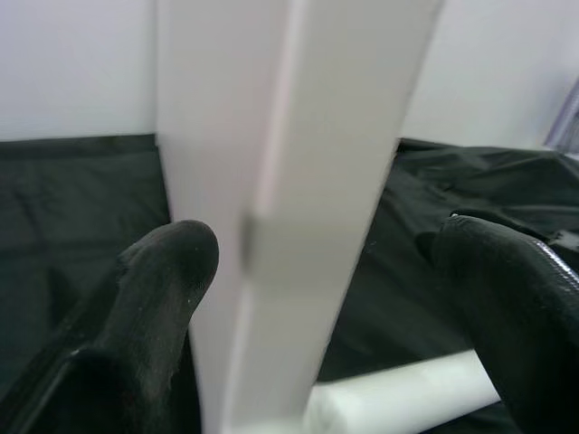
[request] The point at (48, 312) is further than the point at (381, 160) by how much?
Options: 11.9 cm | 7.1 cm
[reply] 11.9 cm
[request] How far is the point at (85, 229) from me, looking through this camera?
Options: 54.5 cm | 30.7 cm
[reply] 30.7 cm
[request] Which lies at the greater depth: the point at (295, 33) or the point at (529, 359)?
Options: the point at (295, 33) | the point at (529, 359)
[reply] the point at (295, 33)
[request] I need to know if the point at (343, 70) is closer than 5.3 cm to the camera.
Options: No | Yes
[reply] No
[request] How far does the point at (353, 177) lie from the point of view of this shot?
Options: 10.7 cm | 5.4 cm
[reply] 10.7 cm
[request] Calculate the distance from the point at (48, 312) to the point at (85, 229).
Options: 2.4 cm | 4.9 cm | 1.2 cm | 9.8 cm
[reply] 9.8 cm
